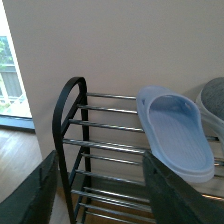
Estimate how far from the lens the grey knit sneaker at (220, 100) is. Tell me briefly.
Estimated at 0.308 meters.

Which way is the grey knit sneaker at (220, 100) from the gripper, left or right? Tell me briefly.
Going by the photo, right.

